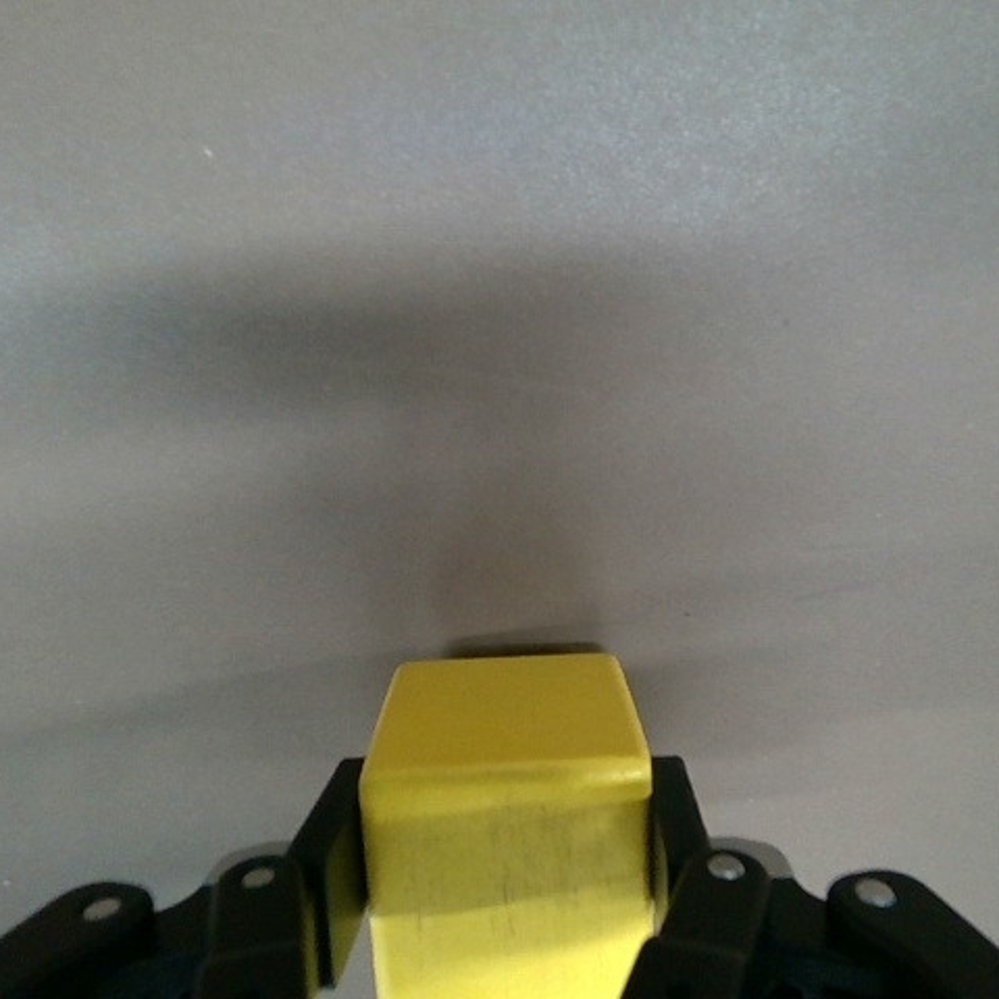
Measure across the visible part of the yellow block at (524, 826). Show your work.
Real span ≈ 4.7 cm
Edges: (365, 829), (648, 825)
Span in pixels = sqrt((648 - 365)^2 + (829 - 825)^2) = 283 px
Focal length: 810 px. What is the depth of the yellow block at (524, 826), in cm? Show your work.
Distance = focal length * real span / span in pixels = 810 * 4.7 / 283 = 13.5 cm
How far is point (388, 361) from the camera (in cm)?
16.5
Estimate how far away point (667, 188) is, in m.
0.15
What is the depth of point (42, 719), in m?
0.19
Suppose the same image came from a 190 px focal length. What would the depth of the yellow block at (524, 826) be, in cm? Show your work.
Distance = focal length * real span / span in pixels = 190 * 4.7 / 283 = 3.2 cm
